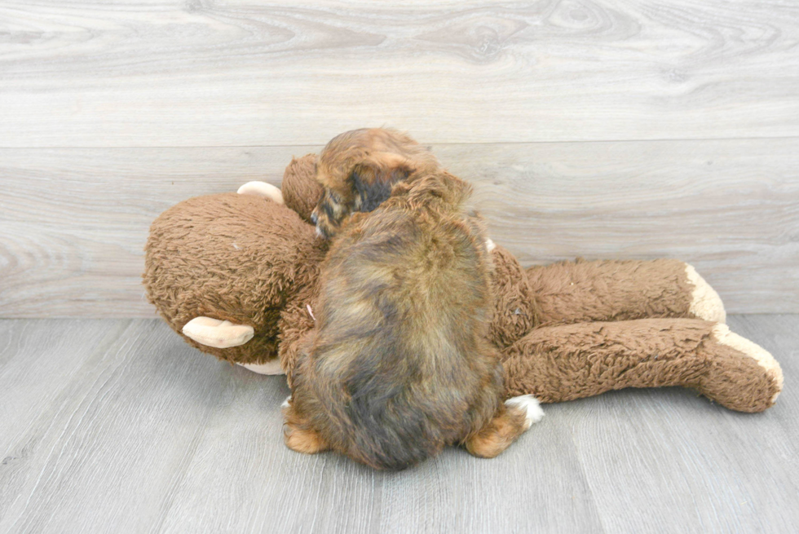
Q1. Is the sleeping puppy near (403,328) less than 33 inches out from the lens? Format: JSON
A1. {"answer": true}

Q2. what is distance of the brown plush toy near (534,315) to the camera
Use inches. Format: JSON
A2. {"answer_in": 23.7}

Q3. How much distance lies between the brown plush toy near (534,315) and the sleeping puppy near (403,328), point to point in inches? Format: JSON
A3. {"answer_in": 6.5}

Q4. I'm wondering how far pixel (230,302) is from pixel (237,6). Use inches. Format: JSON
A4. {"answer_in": 9.6}

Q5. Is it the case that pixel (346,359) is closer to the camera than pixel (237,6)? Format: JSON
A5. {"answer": true}

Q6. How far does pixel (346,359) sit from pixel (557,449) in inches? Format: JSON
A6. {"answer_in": 6.9}

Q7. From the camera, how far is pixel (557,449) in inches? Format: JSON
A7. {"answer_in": 21.1}

